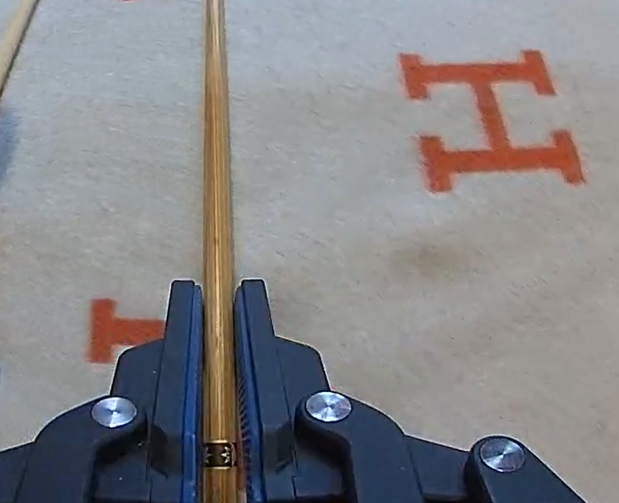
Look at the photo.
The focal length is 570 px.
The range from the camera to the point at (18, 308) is 137 millimetres.
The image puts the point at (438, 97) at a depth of 153 millimetres.
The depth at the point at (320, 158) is 149 millimetres.
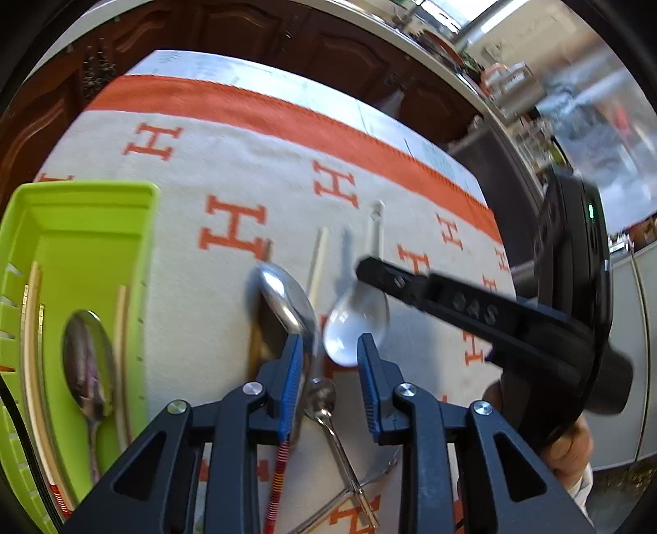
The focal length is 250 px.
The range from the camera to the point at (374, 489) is 148 millimetres.
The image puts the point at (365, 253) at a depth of 218 millimetres.
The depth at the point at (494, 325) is 81 millimetres.
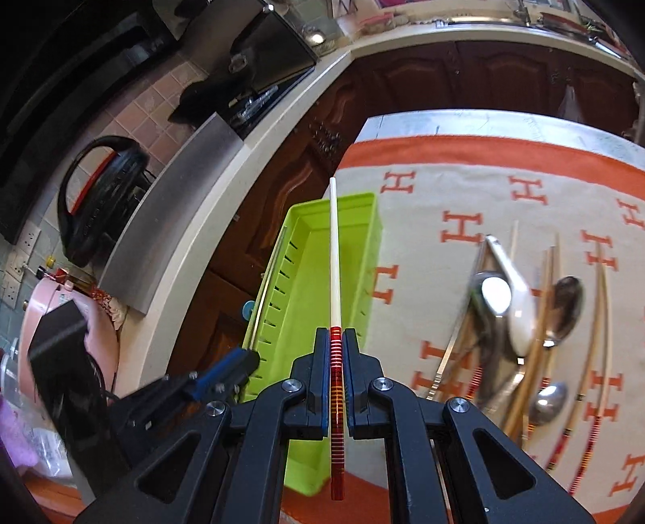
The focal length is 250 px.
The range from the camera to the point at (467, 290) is 212 millimetres.
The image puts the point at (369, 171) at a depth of 350 millimetres.
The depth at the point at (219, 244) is 356 millimetres.
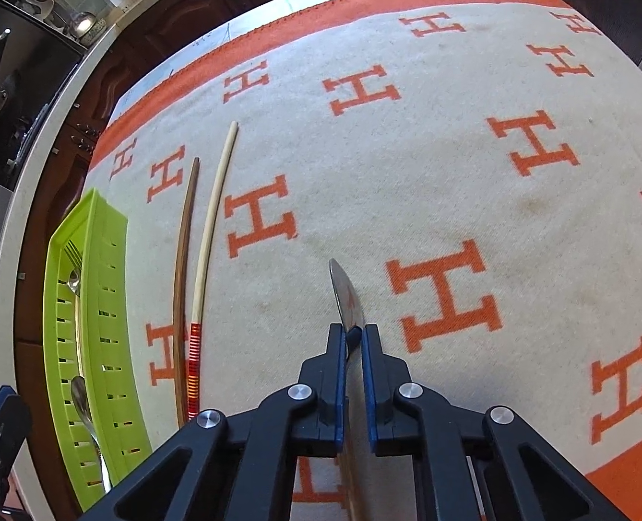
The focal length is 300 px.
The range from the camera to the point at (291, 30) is 238 millimetres.
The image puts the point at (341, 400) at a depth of 78 millimetres.
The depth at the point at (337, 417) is 73 millimetres.
